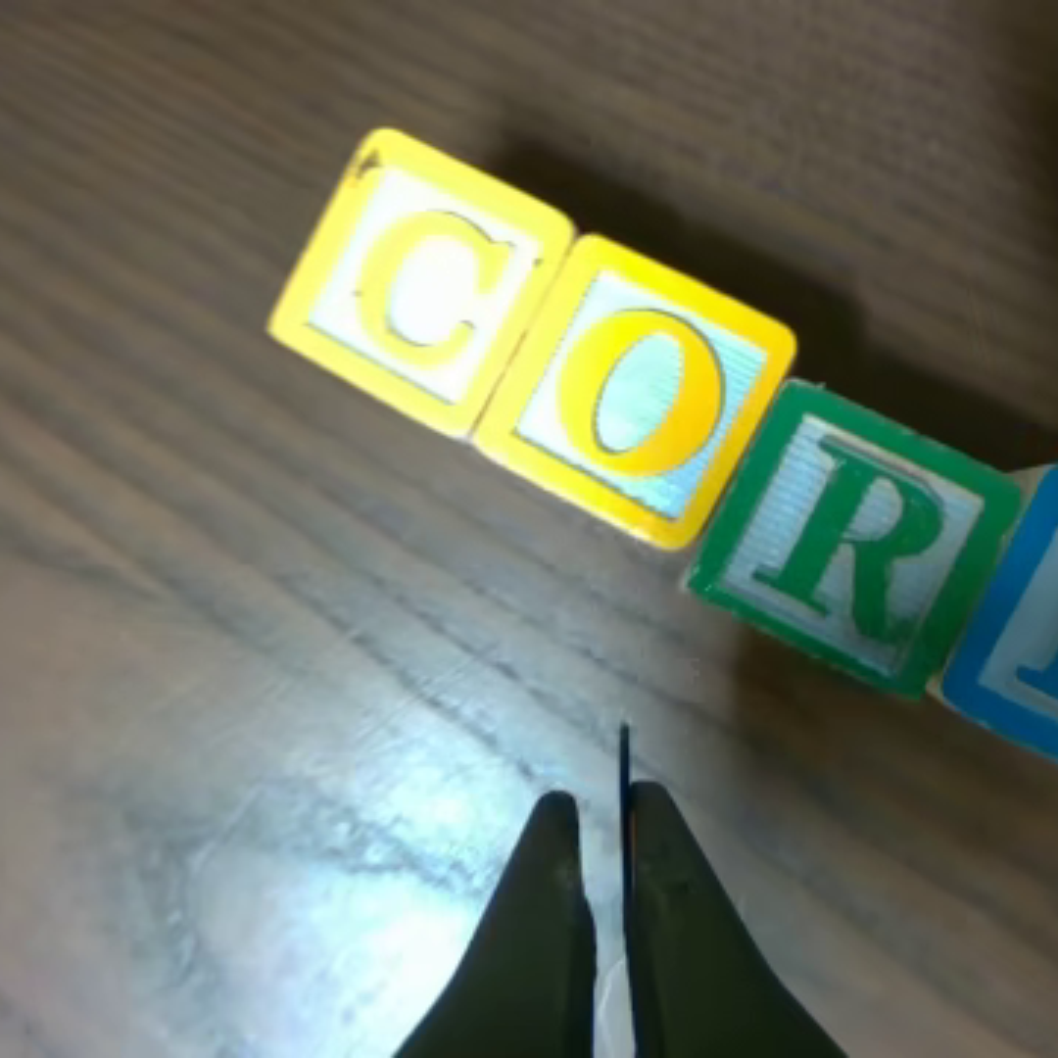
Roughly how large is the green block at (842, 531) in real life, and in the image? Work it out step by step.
Actual size ≈ 2.9 cm
Opposite edges: (737, 479), (976, 599)
Size in the image = √((976 - 737)² + (599 - 479)²) = 267 px
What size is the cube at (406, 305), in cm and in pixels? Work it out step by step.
Actual size ≈ 2.9 cm
Opposite edges: (365, 386), (476, 172)
Size in the image = √((476 - 365)² + (386 - 172)²) = 241 px
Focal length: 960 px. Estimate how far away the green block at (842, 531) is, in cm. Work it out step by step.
Depth = focal length × actual size / size in the image = 960 × 2.9 / 267 = 10.4 cm
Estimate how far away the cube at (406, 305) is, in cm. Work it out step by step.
Depth = focal length × actual size / size in the image = 960 × 2.9 / 241 = 11.6 cm
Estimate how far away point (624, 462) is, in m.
0.11
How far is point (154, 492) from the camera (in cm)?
15.2
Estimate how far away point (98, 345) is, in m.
0.15
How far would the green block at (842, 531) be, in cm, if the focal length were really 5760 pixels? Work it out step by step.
Depth = focal length × actual size / size in the image = 5760 × 2.9 / 267 = 62.6 cm
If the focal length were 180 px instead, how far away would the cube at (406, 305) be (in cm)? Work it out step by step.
Depth = focal length × actual size / size in the image = 180 × 2.9 / 241 = 2.2 cm
